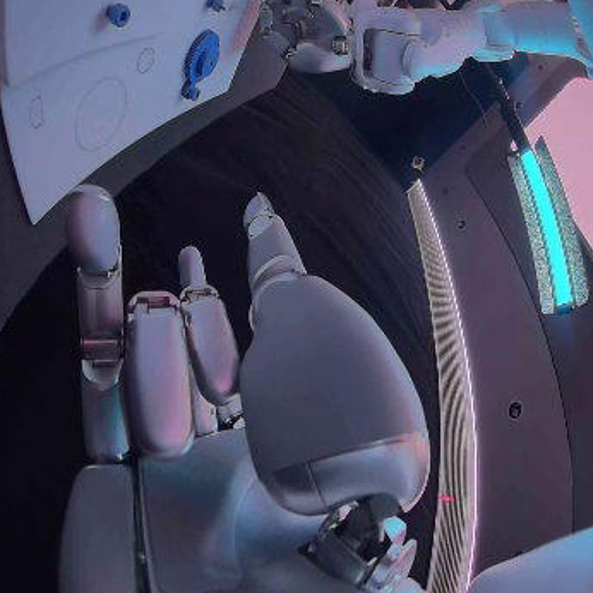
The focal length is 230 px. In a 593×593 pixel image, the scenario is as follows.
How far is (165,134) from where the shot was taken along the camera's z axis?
289 millimetres

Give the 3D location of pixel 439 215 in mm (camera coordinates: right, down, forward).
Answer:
(1806, -786, 2563)

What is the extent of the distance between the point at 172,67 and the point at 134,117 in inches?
2.59

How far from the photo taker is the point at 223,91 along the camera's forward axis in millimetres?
373

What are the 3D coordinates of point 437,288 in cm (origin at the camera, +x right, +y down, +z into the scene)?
(147.7, -5.9, 219.9)

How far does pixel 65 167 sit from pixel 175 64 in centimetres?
15.8

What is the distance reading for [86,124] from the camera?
12.5 cm

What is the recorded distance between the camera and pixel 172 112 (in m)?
0.25

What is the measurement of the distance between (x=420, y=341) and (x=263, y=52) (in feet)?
5.92

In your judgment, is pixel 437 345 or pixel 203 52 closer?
pixel 203 52

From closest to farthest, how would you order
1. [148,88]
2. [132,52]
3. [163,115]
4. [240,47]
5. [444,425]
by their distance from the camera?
[132,52] < [148,88] < [163,115] < [240,47] < [444,425]

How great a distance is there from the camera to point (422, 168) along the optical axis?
299.0cm

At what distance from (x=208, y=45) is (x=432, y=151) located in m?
3.62

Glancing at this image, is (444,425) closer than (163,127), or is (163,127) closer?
(163,127)

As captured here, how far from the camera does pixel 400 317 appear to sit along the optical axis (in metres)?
1.55

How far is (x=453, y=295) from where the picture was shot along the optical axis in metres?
2.04

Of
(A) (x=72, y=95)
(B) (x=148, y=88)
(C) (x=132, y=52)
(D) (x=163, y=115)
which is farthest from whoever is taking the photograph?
(D) (x=163, y=115)

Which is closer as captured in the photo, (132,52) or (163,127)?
(132,52)

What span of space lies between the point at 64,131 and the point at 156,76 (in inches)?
4.70

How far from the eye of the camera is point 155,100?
0.660ft

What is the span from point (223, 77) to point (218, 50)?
117 millimetres

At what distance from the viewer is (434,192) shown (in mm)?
2757

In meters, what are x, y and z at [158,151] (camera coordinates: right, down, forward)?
(-0.218, -0.192, 0.301)
